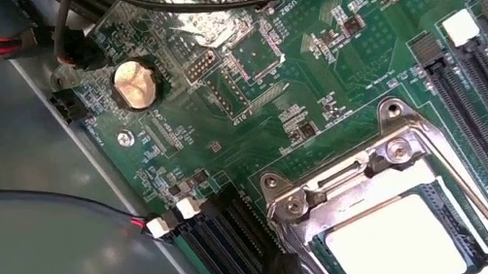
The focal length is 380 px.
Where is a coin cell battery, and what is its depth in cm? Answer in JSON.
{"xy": [133, 83], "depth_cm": 16.0}
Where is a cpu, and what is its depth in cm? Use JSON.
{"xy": [392, 244], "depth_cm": 14.9}
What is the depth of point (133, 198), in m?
0.19
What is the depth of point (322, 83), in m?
0.14
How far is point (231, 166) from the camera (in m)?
0.17
